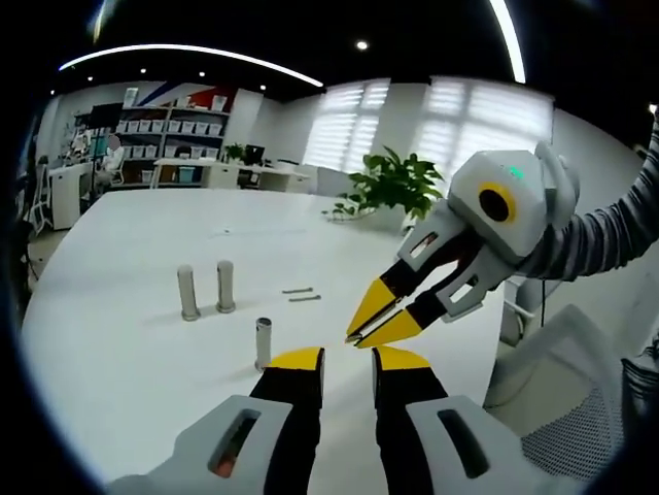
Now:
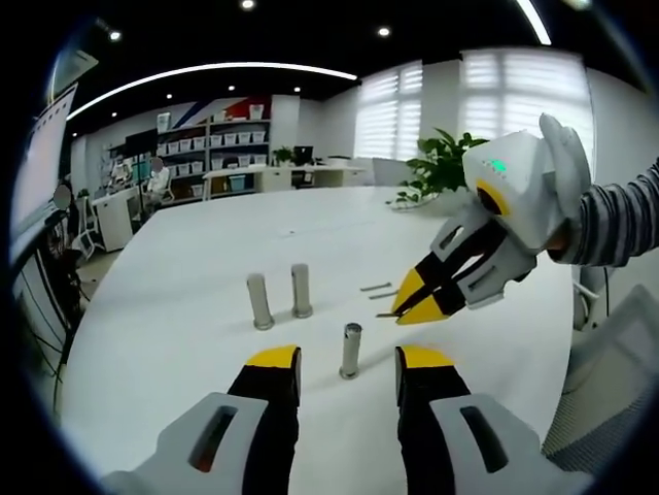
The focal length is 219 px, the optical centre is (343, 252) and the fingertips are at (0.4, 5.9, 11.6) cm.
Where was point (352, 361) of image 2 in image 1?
[265, 354]
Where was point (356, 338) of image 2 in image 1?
[267, 332]
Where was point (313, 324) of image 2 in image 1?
[235, 319]
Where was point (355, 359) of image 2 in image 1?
[268, 352]
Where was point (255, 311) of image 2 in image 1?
[184, 303]
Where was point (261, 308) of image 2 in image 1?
[188, 301]
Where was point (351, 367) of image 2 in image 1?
[264, 360]
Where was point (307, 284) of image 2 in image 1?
[231, 280]
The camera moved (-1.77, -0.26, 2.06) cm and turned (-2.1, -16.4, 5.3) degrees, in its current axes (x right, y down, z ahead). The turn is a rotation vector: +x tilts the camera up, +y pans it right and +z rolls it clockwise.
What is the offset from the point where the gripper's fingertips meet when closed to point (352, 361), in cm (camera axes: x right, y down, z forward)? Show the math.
Same point in image 1: (265, 354)
Lens distortion: too large to triangulate
Estimated depth ≈ 17.4 cm
Right of the camera ≈ 0.8 cm
Down from the camera ≈ 9.5 cm
Offset = (right, down, depth) − fingertips = (0.8, 9.5, 17.4) − (0.4, 5.9, 11.6) = (0.4, 3.6, 5.8) cm
Would closing now pinch that exact spot? no
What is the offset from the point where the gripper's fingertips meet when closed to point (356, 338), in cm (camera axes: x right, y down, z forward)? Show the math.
Same point in image 1: (267, 332)
Lens distortion: too large to triangulate
Estimated depth ≈ 16.2 cm
Right of the camera ≈ 1.0 cm
Down from the camera ≈ 6.8 cm
Offset = (right, down, depth) − fingertips = (1.0, 6.8, 16.2) − (0.4, 5.9, 11.6) = (0.6, 0.9, 4.6) cm
Would closing now pinch that exact spot? no
